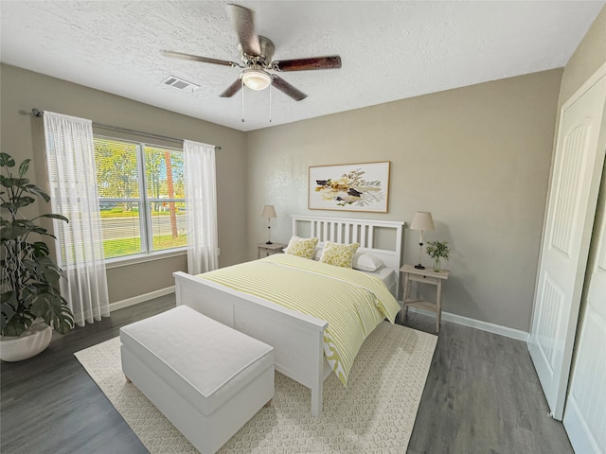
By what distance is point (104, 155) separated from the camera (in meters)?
3.02

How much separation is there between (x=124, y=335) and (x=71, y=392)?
0.60m

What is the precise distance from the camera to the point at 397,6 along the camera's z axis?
5.15ft

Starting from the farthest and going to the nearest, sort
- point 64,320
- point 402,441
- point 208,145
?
point 208,145
point 64,320
point 402,441

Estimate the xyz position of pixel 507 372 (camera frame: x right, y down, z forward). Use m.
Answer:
(1.75, 1.24, 2.11)

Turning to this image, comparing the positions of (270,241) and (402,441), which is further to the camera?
(270,241)

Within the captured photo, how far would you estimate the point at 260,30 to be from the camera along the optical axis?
1.80 meters

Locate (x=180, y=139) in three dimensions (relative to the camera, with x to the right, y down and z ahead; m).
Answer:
(-1.81, -1.29, 3.65)

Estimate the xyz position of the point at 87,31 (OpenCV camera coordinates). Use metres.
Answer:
(-1.60, -1.46, 1.85)

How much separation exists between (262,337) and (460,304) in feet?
7.77

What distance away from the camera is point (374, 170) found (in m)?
3.34

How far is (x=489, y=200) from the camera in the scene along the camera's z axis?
2656 mm

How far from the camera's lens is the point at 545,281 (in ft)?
6.97

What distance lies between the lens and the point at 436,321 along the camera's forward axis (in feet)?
9.78

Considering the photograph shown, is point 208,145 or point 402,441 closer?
point 402,441

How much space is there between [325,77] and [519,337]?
3358 millimetres

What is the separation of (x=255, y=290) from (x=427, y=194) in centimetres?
231

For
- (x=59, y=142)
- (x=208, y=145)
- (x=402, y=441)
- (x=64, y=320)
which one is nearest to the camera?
(x=402, y=441)

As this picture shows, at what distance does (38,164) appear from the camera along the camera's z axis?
100 inches

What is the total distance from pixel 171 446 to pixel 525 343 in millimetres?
3222

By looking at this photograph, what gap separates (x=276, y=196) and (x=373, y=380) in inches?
126

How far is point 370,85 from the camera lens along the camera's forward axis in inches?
105

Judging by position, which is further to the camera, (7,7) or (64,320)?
(64,320)
